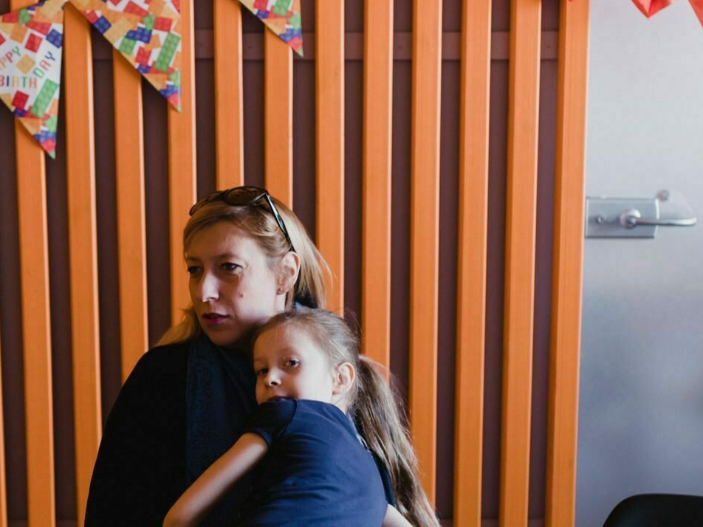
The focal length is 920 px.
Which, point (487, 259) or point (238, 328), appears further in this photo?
point (487, 259)

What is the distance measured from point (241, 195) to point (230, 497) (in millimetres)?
592

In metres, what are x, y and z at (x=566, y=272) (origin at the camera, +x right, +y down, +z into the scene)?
(0.53, 0.02, 2.38)

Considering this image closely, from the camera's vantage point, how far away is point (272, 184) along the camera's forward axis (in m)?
2.28

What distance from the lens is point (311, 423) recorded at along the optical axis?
58.3 inches

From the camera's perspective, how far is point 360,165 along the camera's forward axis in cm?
234

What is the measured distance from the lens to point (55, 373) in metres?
2.30

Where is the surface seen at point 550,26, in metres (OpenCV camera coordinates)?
(0.48, -0.58, 2.35)

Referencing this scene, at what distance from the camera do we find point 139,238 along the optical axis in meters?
2.24

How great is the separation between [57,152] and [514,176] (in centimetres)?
114

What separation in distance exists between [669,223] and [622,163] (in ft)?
0.63

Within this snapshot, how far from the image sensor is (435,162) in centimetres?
232

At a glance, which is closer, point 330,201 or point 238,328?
point 238,328

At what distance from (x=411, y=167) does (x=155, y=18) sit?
2.39 feet

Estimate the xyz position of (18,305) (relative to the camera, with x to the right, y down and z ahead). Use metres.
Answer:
(-0.85, 0.11, 2.27)

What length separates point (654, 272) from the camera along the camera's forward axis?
99.7 inches

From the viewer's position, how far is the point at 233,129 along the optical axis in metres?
2.25

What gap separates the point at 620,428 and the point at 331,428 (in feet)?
4.27

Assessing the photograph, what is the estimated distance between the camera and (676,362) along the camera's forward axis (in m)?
2.57

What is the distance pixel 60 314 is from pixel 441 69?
1144 millimetres

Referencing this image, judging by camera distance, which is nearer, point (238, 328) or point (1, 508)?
point (238, 328)
